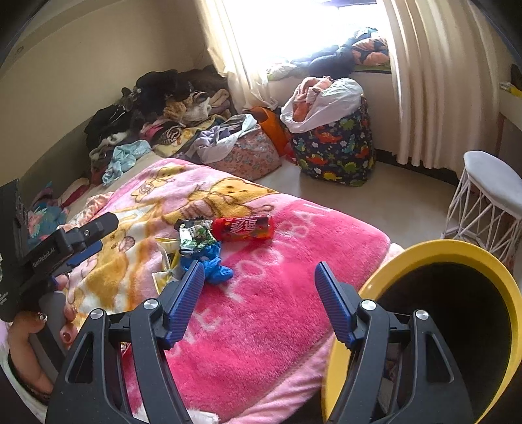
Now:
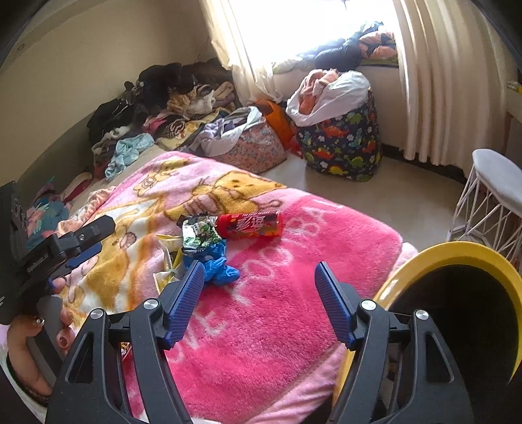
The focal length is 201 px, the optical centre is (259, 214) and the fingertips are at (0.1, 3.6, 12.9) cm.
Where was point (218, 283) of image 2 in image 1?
[213, 282]
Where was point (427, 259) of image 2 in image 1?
[412, 257]
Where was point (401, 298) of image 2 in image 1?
[386, 294]
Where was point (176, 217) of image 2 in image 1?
[173, 221]
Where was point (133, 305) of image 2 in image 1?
[132, 305]
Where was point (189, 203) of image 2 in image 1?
[186, 208]
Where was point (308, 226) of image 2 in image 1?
[298, 229]
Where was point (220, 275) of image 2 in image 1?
[215, 274]
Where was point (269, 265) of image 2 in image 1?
[260, 265]
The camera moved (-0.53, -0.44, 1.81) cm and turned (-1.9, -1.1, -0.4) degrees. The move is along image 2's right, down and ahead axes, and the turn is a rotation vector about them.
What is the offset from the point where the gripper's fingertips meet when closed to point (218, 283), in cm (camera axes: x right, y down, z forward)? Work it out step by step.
Match in image 1: (213, 282)
Lens distortion: small
Corrected for the turn = (213, 282) rotated by (1.9, 1.1, 0.4) degrees = (217, 274)
Shift in y = 274 - 283 = -9 px, too small to triangulate
Depth ≈ 22.7 cm
Right of the camera ≈ -4.9 cm
Down from the camera ≈ 8.3 cm
Offset = (right, down, depth) - fingertips = (-4.9, 8.3, 22.7) - (0.1, 3.6, 12.9) = (-5.0, 4.7, 9.8) cm
Between the fingers? no
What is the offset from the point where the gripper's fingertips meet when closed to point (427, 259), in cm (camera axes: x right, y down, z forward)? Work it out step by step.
Match in image 1: (412, 257)
Lens distortion: too large to triangulate
Depth ≈ 15.0 cm
Right of the camera ≈ 17.6 cm
Down from the camera ≈ 4.8 cm
Offset = (right, down, depth) - fingertips = (17.6, 4.8, 15.0) - (0.1, 3.6, 12.9) = (17.5, 1.2, 2.1) cm
Between the fingers? no
